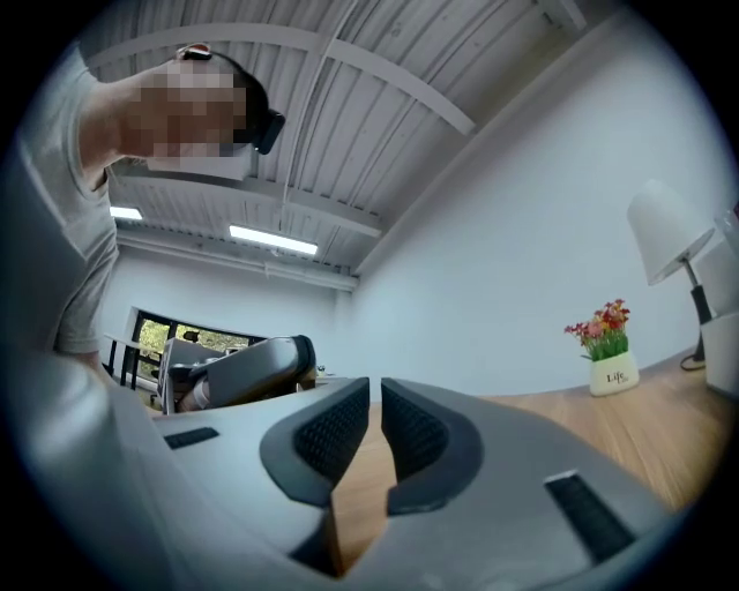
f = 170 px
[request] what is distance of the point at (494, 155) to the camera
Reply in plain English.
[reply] Close to 3.3ft.
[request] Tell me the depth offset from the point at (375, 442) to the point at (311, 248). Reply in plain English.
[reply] About 6.5ft further away.
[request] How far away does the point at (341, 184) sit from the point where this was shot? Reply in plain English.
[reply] 6.4ft, roughly.
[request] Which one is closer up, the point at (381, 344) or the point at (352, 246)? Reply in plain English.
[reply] The point at (381, 344) sits closer.
